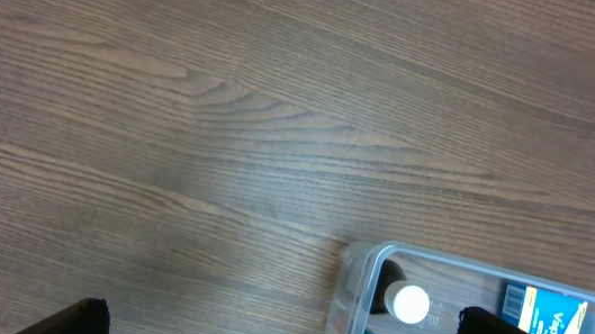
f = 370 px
In terms of the image's left and right, which way does the white cap located at (406,297) go to reach the blue lozenge box located at (546,313)?
=> right
hey, quick one: if someone slid the container located at (463,283) over to the white cap located at (406,297), would it be getting closer to the camera or farther from it?
=> closer
Do you think the white cap located at (406,297) is narrow enough for the gripper fingers if they open to 7 cm?
=> yes
